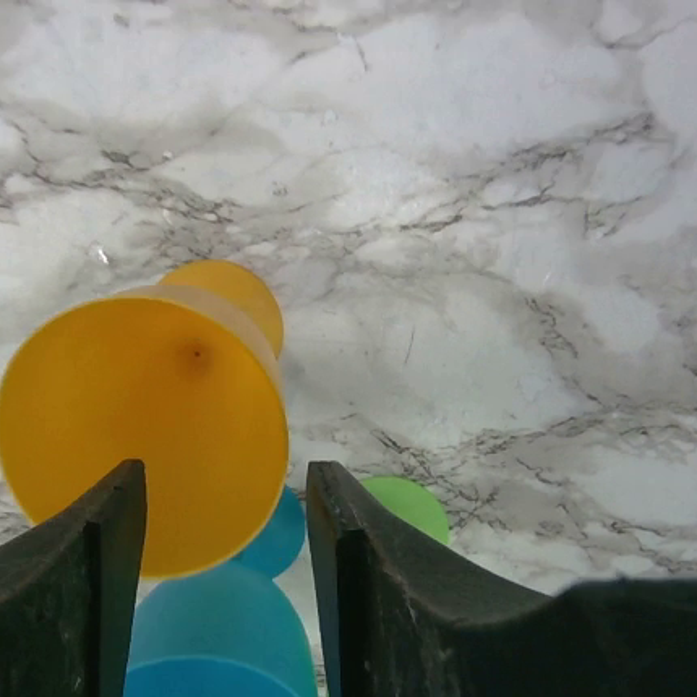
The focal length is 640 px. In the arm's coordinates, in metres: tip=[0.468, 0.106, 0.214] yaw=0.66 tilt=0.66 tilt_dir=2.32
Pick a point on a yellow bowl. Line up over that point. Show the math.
Yellow bowl: pixel (205, 365)
Going straight down, the gripper lands at: (260, 345)
Error right in the image: about -0.021 m
Error up in the image: about 0.000 m
Image right, in the arm's axes = (cos(yaw), sin(yaw)) = (cos(0.66), sin(0.66)) = (0.790, 0.613)
Image up, in the arm's axes = (-sin(yaw), cos(yaw)) = (-0.613, 0.790)
Move = error right * image right + error up * image up = -0.021 * (0.790, 0.613) + 0.000 * (-0.613, 0.790) = (-0.017, -0.013) m
Target = tip + move = (0.468, 0.106) + (-0.017, -0.013) = (0.451, 0.093) m
Length of the move = sqrt((-0.017)^2 + (-0.013)^2) = 0.021 m
Lined up already (within 0.02 m)? 0.021 >= 0.02, so no
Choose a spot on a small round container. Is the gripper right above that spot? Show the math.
Small round container: pixel (218, 692)
Going straight down, the gripper lands at: (260, 345)
Error right in the image: about -0.006 m
Error up in the image: about -0.085 m
Image right, in the arm's axes = (cos(yaw), sin(yaw)) = (cos(0.66), sin(0.66)) = (0.790, 0.613)
Image up, in the arm's axes = (-sin(yaw), cos(yaw)) = (-0.613, 0.790)
Move = error right * image right + error up * image up = -0.006 * (0.790, 0.613) + (-0.085) * (-0.613, 0.790) = (0.047, -0.071) m
Target = tip + move = (0.468, 0.106) + (0.047, -0.071) = (0.515, 0.035) m
Length of the move = sqrt(0.047^2 + (-0.071)^2) = 0.085 m
Lined up (within 0.02 m)? 0.085 >= 0.02, so no
